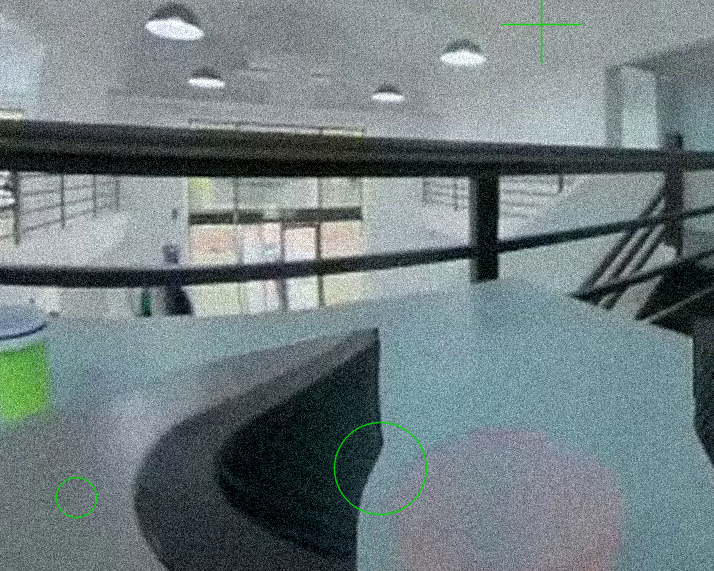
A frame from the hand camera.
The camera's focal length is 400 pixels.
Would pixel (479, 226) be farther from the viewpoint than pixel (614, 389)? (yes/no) Yes
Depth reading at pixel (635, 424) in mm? 297 mm
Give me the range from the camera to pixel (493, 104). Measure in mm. 5572 mm
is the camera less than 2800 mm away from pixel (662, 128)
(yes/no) No
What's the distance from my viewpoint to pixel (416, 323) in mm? 596 mm
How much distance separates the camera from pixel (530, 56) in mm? 4517 mm
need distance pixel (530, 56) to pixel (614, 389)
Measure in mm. 5608 mm
